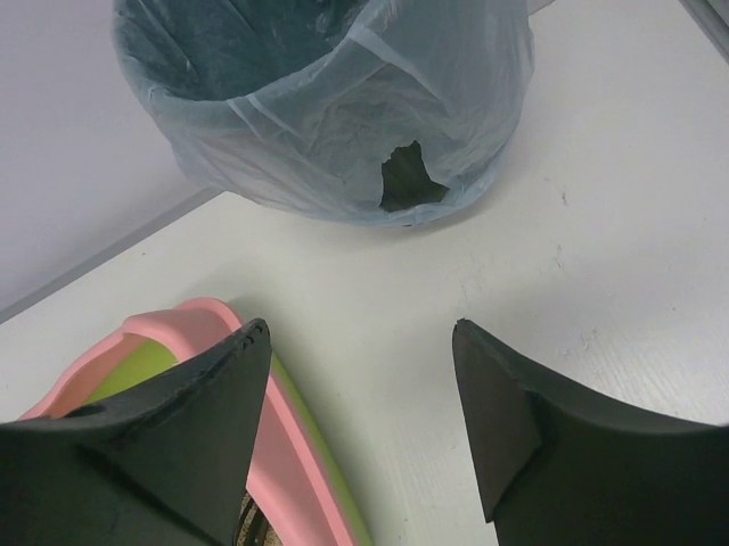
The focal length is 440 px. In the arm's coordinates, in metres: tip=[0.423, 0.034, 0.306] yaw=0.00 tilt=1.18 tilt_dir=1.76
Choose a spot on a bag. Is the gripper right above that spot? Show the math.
Bag: at (343, 110)
Where the gripper would land: (491, 369)
Offset right in the image ~ -0.035 m
Offset up in the image ~ 0.126 m
Image right, in the arm's axes = (cos(yaw), sin(yaw)) = (cos(0.00), sin(0.00)) = (1.000, 0.000)
Image up, in the arm's axes = (-sin(yaw), cos(yaw)) = (0.000, 1.000)
Move = offset right * image right + offset up * image up = -0.035 * (1.000, 0.000) + 0.126 * (0.000, 1.000) = (-0.035, 0.126) m
Goal = tip + move = (0.423, 0.034) + (-0.035, 0.126) = (0.388, 0.160) m
Distance to move = sqrt((-0.035)**2 + 0.126**2) = 0.131 m
Lined up (within 0.02 m)? 0.131 >= 0.02, so no
